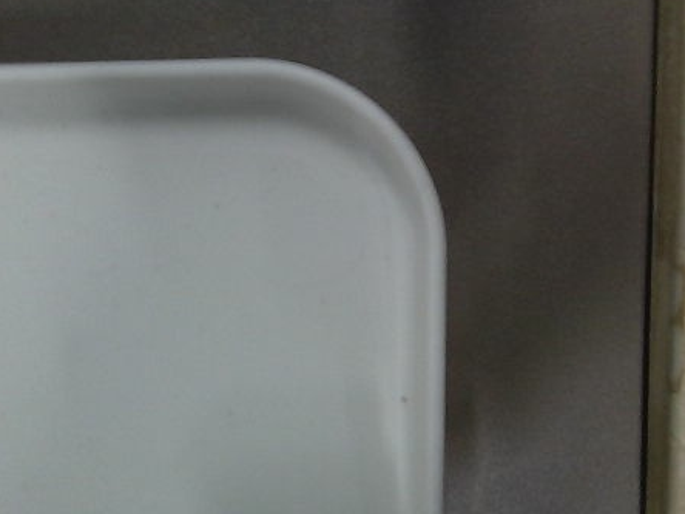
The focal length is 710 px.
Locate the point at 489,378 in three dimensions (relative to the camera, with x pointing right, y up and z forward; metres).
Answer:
(0.035, -0.029, 0.169)

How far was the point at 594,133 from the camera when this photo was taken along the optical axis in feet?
0.523

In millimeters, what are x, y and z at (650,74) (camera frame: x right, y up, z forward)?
(69, 41, 157)

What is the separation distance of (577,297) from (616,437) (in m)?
0.037

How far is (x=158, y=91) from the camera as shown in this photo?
15.6cm

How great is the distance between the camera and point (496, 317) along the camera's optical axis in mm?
167

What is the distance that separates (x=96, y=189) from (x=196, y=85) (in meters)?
0.032

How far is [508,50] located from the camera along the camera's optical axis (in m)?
0.157

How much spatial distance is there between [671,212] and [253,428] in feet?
0.347

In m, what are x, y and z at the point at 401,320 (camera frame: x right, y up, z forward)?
(0.014, -0.015, 0.165)

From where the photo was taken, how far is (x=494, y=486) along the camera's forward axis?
0.568ft

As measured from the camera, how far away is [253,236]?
0.162 m

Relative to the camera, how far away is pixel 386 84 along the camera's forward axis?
0.159 metres

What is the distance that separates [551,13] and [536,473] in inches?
4.24

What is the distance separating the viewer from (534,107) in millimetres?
159

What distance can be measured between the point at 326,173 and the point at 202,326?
0.148 feet

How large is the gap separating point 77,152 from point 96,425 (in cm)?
6.3

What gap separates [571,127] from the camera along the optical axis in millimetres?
159
